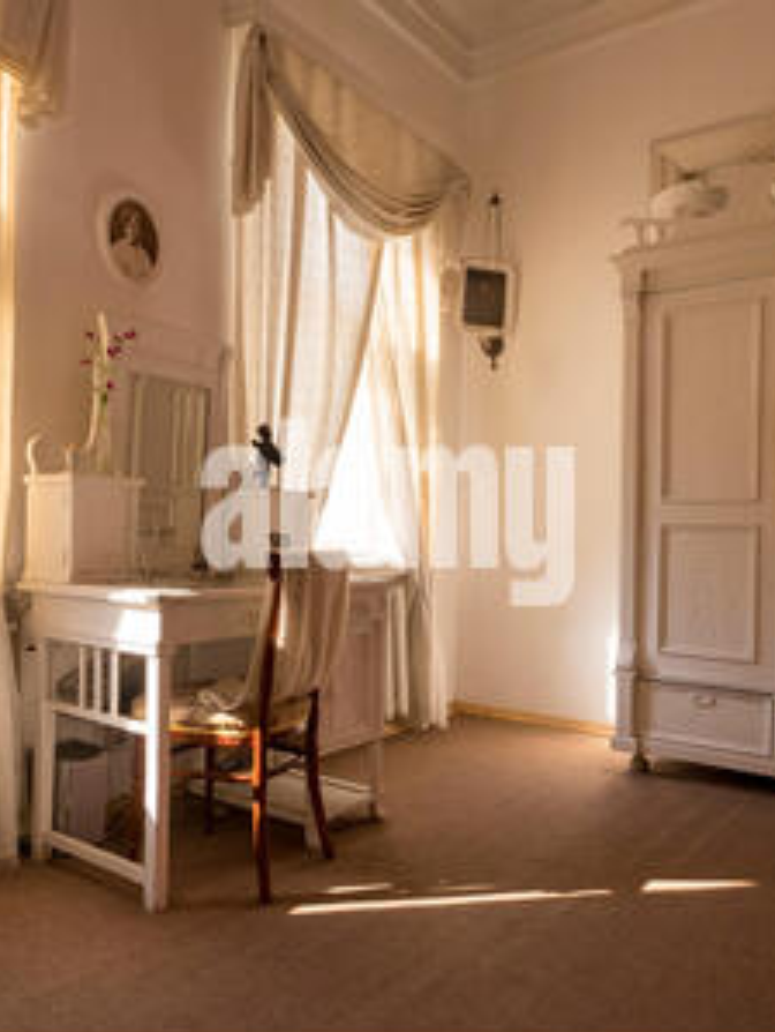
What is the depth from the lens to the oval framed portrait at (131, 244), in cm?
291.0
